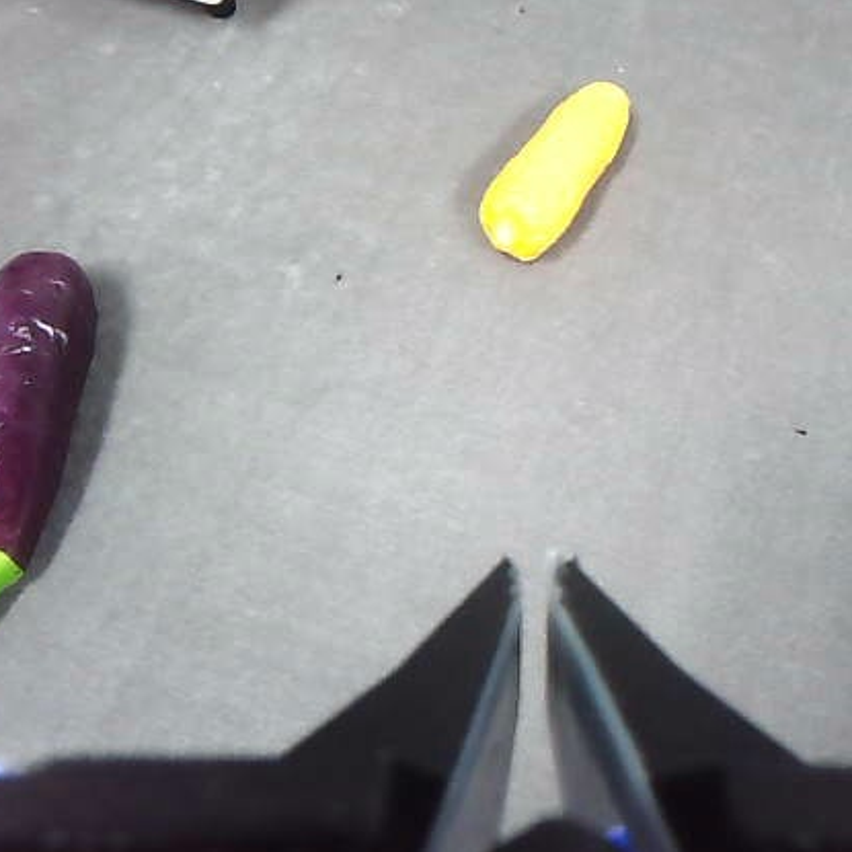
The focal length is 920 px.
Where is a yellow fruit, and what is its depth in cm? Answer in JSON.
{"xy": [555, 167], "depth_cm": 47.7}
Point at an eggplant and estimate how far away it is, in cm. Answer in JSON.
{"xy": [23, 423], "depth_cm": 37.2}
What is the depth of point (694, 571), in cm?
42.2
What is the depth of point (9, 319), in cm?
39.0
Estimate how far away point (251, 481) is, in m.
0.414
